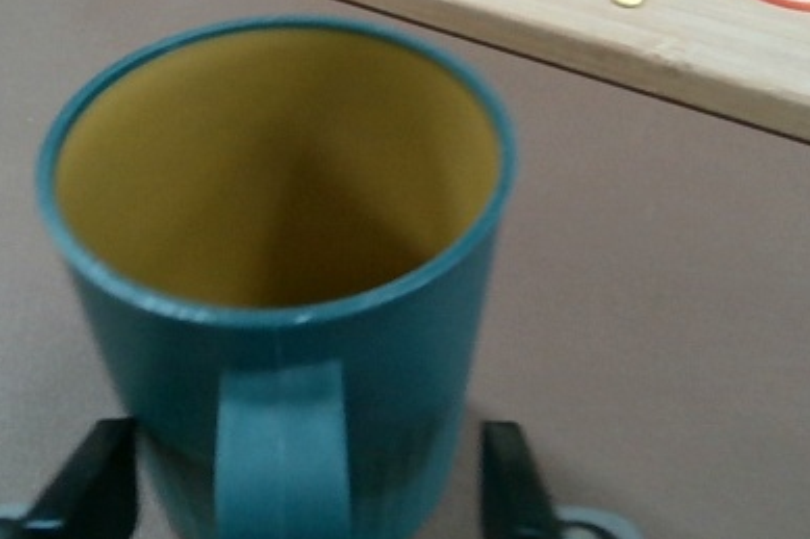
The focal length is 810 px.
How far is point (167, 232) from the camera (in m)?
0.17
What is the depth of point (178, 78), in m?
0.16
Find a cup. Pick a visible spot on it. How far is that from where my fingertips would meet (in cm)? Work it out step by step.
Where the fingertips would meet: at (307, 484), depth ≈ 16.4 cm
Cup: at (271, 192), depth ≈ 18.8 cm
Ahead = object depth - fingertip depth = 18.8 - 16.4 = 2.4 cm
Right of the fingertips ≈ -1.0 cm
Down from the fingertips ≈ -5.9 cm
Straight-line distance = √(ahead² + right² + down²) = √(2.4² + (-1.0)² + (-5.9)²) = 6.4 cm
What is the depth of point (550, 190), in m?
0.28
